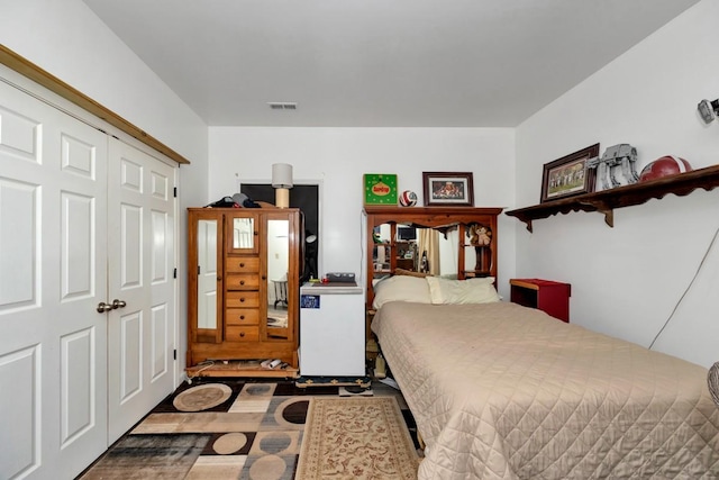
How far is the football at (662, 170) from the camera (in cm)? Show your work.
Opposite edges: (638, 177), (690, 165)
True size: about 31.1 cm
Apparent size = sqrt((690 - 638)^2 + (177 - 165)^2) = 53 px
Focal length: about 300 px
Distance from the camera = focal length * true size / apparent size = 300 * 31.1 / 53 = 176.0 cm
